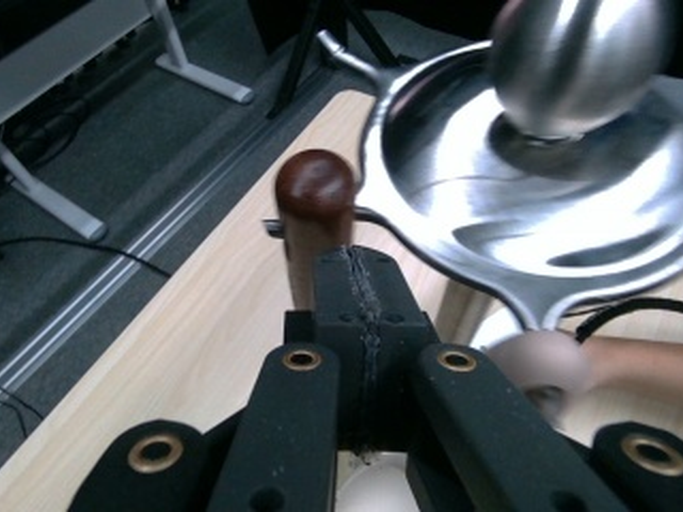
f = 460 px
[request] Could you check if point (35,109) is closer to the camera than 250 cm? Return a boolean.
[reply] True
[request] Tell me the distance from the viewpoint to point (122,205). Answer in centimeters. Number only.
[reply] 150.2
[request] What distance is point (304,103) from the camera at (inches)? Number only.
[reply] 67.6
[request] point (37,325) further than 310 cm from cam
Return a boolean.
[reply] False
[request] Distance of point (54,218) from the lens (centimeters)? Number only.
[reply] 150.0
